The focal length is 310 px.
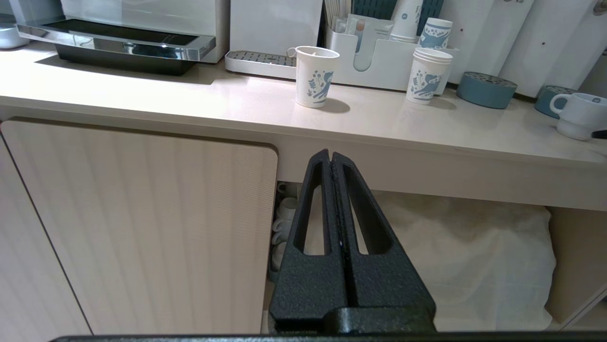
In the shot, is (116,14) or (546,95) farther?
(546,95)

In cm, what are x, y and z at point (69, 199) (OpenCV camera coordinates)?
(-40.1, 4.6, 52.5)

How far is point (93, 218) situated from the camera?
0.550 m

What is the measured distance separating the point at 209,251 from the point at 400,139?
409 millimetres

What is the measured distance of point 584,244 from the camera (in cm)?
79.6

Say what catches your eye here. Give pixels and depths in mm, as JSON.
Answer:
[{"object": "cabinet door", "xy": [142, 223], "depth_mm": 558}]

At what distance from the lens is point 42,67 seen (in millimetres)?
538

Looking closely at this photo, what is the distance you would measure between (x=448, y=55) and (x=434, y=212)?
38.3 cm

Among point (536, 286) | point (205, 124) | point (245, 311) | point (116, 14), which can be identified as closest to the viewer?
point (205, 124)

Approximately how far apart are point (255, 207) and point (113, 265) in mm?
331

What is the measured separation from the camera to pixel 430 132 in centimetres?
53.3

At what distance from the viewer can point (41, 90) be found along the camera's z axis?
461 millimetres

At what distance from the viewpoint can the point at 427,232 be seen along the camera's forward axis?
2.545 feet

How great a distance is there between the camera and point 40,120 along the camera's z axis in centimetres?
45.7

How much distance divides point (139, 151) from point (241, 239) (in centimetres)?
23.6

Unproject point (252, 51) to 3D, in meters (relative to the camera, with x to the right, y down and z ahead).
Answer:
(-0.120, -0.276, 0.707)

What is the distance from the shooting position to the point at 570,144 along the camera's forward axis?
1.917ft

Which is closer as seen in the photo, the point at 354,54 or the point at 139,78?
the point at 139,78
